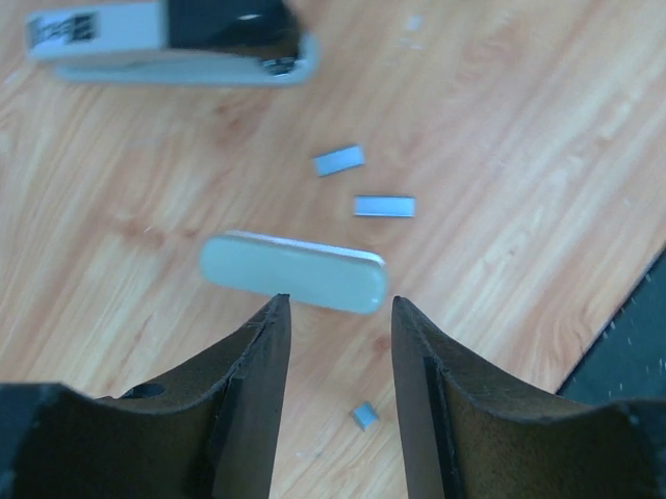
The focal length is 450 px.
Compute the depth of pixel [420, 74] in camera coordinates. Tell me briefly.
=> 10.7 inches from the camera.
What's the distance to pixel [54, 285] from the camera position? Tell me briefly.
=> Maybe 11.3 inches.
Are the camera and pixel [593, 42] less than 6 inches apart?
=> Nope.
